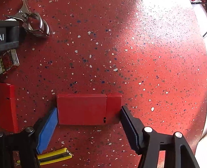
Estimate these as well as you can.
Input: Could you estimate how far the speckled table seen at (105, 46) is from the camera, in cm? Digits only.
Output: 12.2
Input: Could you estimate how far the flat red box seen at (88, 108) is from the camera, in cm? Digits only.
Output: 11.1
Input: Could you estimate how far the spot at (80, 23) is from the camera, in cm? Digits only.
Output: 11.4
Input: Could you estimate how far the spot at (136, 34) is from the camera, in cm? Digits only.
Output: 12.4
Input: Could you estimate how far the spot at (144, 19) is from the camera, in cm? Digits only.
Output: 12.3
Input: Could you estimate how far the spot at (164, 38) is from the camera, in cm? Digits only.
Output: 12.9
